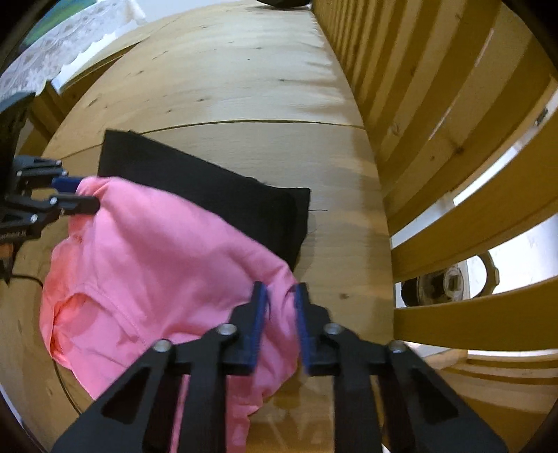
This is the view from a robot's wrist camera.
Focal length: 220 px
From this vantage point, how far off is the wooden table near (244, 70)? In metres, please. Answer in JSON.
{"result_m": 0.269}
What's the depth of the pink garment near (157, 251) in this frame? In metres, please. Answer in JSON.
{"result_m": 0.130}
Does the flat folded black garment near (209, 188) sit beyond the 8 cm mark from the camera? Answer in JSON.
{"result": true}
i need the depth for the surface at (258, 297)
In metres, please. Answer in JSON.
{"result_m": 0.109}
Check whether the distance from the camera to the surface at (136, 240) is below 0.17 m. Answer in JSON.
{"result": true}
